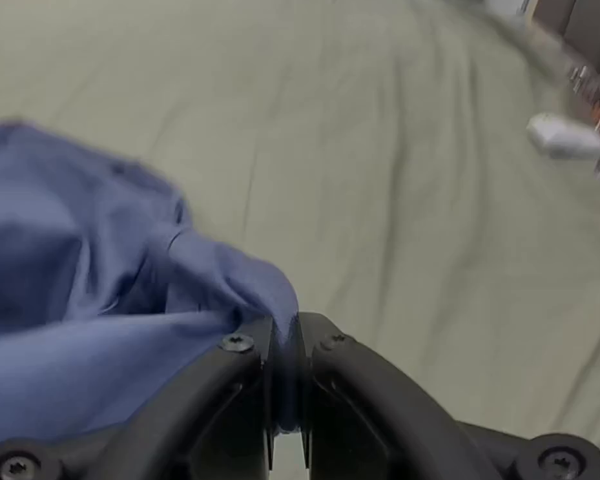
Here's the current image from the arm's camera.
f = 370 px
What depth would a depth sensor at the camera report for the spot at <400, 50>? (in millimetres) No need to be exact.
451 millimetres, roughly.

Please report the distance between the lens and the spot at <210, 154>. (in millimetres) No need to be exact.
284 millimetres from the camera.

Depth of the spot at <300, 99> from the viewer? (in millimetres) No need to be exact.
The camera is 344 millimetres from the spot at <300, 99>.

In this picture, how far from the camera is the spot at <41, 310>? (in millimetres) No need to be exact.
Depth: 174 millimetres.

